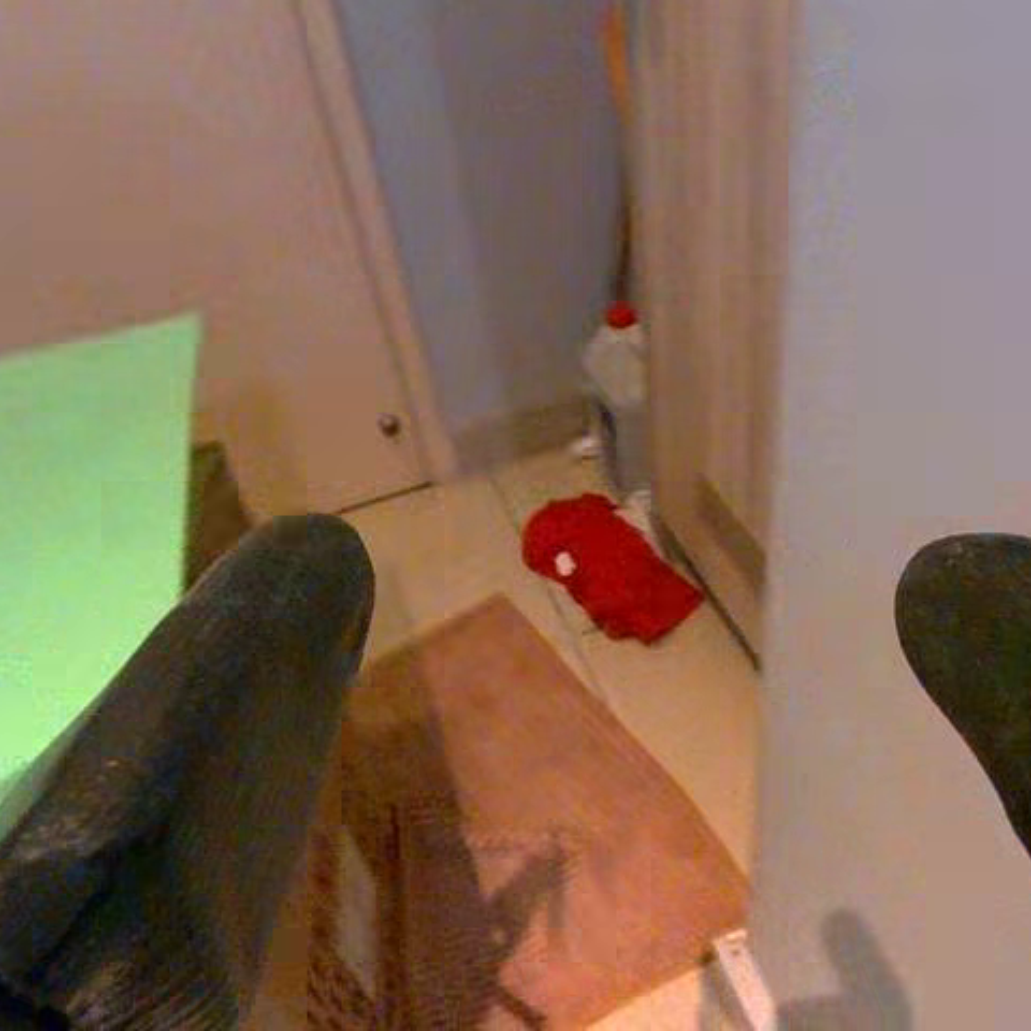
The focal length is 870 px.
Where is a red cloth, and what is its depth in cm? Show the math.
Pixel: (628, 589)
Edge pixels: (576, 600), (641, 535)
Size in pixels = sqrt((641 - 576)^2 + (600 - 535)^2) = 92 px
True size: about 11.7 cm
Depth = focal length * true size / size in pixels = 870 * 11.7 / 92 = 110.6 cm
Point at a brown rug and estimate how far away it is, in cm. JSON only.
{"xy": [550, 879], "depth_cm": 85.3}
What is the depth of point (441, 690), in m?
1.02
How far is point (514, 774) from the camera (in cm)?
93.1
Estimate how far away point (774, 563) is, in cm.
43.0
